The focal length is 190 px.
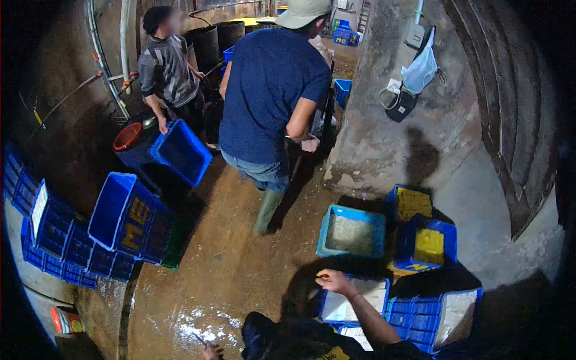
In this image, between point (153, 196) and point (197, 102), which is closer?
point (153, 196)

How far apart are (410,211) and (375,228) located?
15.30 inches

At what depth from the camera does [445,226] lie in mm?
986

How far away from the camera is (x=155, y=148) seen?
1.020 meters

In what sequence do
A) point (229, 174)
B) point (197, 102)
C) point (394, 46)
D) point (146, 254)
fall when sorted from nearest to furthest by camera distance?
point (394, 46) → point (146, 254) → point (197, 102) → point (229, 174)

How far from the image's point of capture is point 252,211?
5.085ft

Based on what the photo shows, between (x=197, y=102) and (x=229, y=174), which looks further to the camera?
(x=229, y=174)

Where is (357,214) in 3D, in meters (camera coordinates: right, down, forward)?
(0.553, 0.260, 1.370)

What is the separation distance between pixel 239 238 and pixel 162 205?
66.5 centimetres

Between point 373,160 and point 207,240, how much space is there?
1.485 metres

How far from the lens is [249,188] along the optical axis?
1.696 m

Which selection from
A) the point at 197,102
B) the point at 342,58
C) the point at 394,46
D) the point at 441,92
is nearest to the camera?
the point at 394,46

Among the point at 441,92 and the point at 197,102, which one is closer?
the point at 441,92

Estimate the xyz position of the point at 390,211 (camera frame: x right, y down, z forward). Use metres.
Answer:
(0.774, 0.219, 1.222)

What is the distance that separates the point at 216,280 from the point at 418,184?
6.075 feet

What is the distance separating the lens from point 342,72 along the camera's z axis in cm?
301.0

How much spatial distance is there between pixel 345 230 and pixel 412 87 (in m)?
1.126

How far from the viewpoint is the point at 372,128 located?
1095 millimetres

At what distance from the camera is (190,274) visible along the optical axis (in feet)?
3.887

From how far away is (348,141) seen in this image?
125.6cm

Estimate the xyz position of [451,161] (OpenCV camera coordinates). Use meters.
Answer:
(1.260, -0.160, 0.998)

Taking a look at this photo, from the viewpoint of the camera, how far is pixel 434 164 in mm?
1115

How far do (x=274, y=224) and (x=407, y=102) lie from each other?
1305mm
